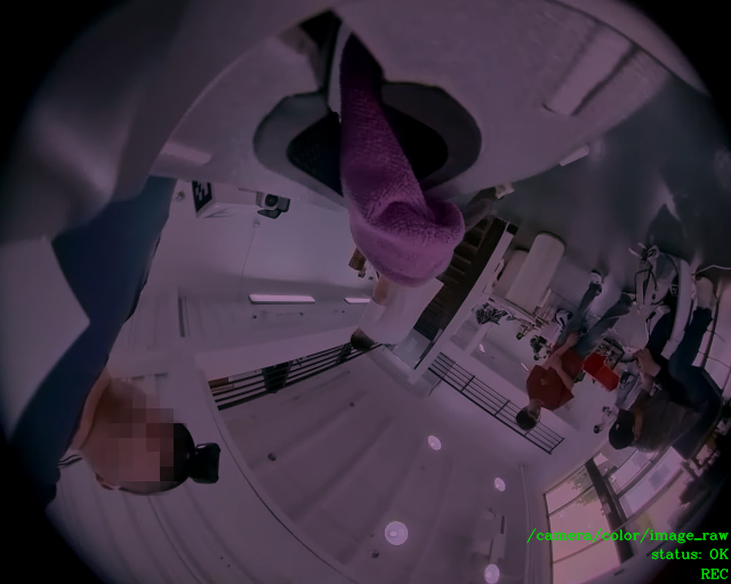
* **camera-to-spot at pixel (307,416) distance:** 4.49 meters
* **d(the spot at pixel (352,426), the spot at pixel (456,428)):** 3.77 meters
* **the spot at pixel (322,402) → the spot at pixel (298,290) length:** 4.19 meters
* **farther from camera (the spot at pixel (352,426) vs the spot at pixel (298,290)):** the spot at pixel (352,426)
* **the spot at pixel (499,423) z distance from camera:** 4.27 meters
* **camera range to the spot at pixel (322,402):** 5.23 meters
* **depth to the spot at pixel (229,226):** 1.87 meters
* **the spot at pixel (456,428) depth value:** 4.94 meters
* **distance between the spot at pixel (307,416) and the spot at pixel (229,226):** 5.39 meters
